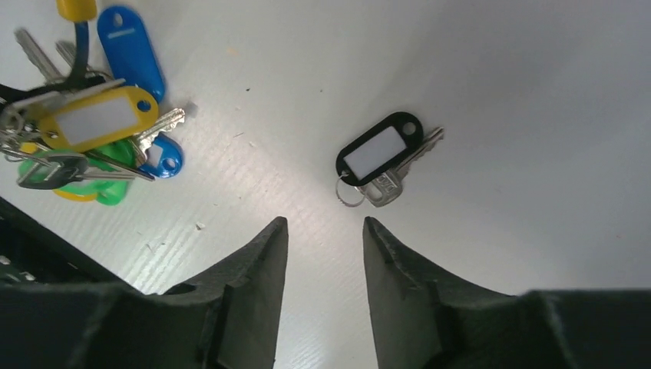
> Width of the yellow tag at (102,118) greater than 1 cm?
yes
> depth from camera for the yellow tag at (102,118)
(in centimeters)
Close to 14.9 cm.
